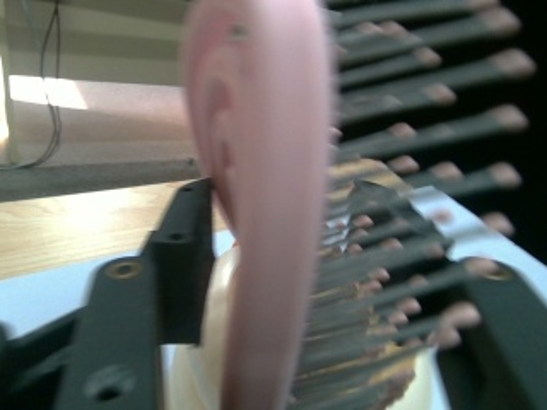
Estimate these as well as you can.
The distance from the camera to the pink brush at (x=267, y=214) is 4.9 cm.
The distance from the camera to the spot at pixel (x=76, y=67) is 121.0 cm.
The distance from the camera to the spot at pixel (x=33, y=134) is 143.3 cm.
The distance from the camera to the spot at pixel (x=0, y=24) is 103.1 cm.
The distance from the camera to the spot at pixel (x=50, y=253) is 26.5 cm.
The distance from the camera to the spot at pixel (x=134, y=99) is 195.3 cm.
